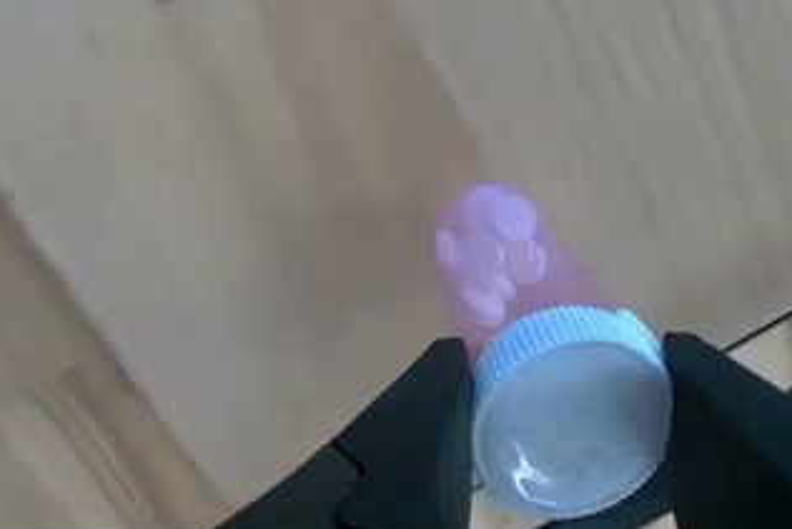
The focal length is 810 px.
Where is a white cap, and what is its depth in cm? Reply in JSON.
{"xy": [570, 437], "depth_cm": 9.7}
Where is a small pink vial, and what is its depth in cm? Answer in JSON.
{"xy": [500, 264], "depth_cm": 16.1}
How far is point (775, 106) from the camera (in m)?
0.172
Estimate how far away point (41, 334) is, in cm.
29.7
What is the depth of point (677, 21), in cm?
16.3
